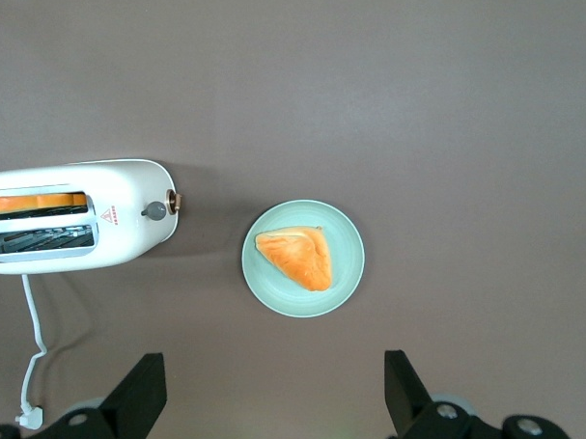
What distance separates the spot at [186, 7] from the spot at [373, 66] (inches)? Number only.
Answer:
12
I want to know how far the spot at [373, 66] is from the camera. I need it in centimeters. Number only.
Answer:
58
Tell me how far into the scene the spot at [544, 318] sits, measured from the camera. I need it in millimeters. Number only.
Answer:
647
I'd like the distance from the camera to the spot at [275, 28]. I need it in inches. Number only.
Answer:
22
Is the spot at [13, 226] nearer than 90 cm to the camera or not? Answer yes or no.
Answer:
yes
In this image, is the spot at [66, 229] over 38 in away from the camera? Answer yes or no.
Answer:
no
